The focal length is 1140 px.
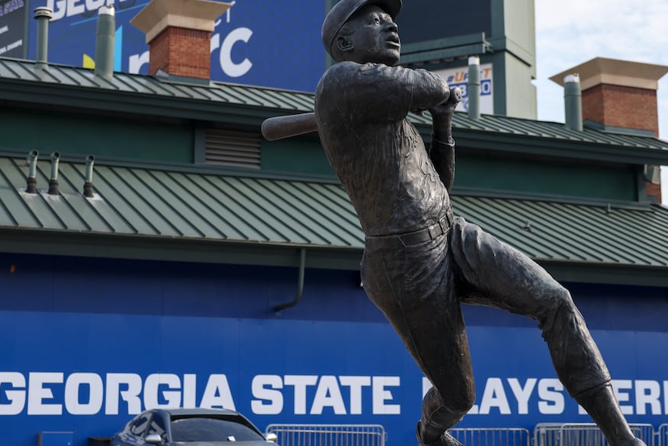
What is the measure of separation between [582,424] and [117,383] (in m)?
8.65

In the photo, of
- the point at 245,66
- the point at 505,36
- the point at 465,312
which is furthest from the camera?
the point at 245,66

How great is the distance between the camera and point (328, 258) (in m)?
19.6

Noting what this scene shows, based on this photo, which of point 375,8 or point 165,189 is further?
point 165,189

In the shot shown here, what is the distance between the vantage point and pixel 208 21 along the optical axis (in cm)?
2585

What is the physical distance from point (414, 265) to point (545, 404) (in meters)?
16.5

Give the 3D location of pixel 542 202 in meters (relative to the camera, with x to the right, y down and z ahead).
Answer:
(4.70, -0.45, 25.52)

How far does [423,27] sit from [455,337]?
29.1 meters

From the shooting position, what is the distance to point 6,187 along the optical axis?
1918 cm

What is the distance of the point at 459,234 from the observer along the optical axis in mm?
5993

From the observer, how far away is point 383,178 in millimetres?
5901

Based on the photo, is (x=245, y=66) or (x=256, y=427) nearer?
(x=256, y=427)

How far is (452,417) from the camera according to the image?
6.28m

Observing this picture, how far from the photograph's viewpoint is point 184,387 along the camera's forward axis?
19.2 meters

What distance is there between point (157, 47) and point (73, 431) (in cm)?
1052

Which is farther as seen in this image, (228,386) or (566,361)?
(228,386)

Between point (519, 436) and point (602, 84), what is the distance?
463 inches

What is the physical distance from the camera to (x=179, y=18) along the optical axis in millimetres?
25424

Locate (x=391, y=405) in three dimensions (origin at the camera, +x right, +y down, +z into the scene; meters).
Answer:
(1.03, 3.27, 20.49)

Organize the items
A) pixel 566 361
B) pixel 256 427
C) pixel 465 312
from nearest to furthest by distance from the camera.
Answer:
pixel 566 361, pixel 256 427, pixel 465 312

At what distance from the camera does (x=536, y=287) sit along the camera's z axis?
5.77 meters

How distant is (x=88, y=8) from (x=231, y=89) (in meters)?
22.1

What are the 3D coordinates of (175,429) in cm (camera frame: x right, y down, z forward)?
(-223, 291, 1622)
